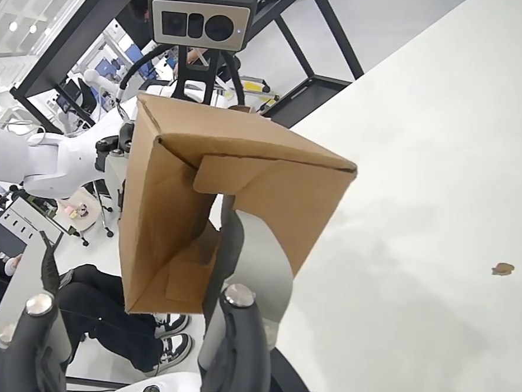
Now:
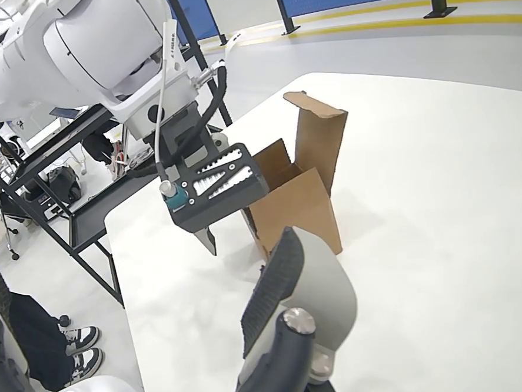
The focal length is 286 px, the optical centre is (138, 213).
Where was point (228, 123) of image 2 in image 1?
[357, 75]
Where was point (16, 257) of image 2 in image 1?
[110, 235]
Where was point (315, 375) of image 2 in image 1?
on the gripper
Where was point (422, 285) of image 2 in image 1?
out of view
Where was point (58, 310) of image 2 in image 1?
hidden
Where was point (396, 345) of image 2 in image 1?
out of view
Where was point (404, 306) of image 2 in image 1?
out of view
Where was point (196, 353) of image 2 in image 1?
out of view
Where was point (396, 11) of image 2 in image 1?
out of view
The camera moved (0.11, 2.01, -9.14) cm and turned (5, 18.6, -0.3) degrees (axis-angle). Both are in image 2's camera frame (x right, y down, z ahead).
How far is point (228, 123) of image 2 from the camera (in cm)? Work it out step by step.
Same point in image 1: (357, 75)
Lens distortion: too large to triangulate
Estimated depth ≈ 97.3 cm
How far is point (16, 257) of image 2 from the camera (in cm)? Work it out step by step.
Same point in image 1: (110, 235)
Lens distortion: small
Without the rotation = (110, 235) rotated by (-5, -18.6, 0.3) degrees = (8, 263)
Disparity in x = 8 − 16 = -8 px, too small to triangulate
Estimated depth ≈ 228.1 cm
